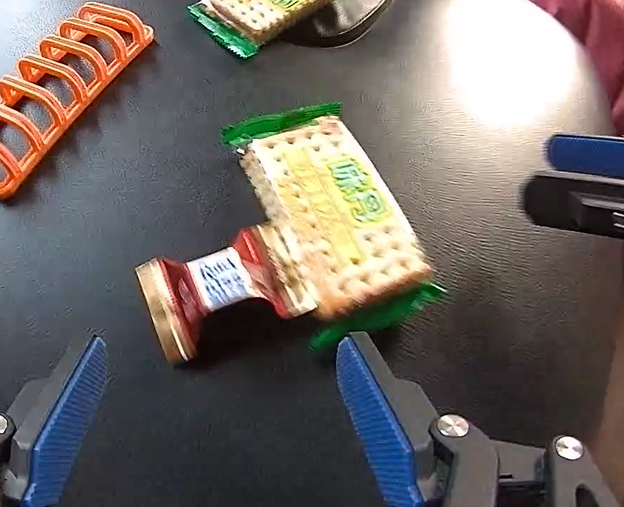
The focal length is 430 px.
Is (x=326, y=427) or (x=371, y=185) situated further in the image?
(x=371, y=185)

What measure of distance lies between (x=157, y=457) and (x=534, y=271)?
201 millimetres

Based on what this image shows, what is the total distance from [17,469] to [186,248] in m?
0.130

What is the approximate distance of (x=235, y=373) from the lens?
16.3 centimetres

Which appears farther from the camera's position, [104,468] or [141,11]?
[141,11]

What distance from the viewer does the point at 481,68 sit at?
0.938ft

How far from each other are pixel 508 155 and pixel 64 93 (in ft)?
0.877

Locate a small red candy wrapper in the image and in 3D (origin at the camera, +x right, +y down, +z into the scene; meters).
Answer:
(213, 295), at (-0.035, 0.015, 0.152)

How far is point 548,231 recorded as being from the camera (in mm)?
228

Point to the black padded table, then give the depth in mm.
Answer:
(161, 472), 141 mm

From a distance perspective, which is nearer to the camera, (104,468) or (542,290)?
(104,468)

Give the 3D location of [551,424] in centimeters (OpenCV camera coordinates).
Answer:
(12.2, 8.4, 17.9)

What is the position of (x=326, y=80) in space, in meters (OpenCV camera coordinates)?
(0.011, -0.102, 0.244)

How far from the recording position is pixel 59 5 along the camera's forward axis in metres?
0.237

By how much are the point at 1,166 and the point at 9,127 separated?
27 millimetres

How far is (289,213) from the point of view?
17.4cm

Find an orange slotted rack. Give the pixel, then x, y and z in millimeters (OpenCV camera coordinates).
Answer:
[49, 95], at (-131, -80, 180)

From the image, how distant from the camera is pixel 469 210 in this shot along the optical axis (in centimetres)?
22.1

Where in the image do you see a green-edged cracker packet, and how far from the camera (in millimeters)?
(331, 210), 178 millimeters

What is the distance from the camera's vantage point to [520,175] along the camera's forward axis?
242 mm

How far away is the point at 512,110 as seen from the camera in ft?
0.886
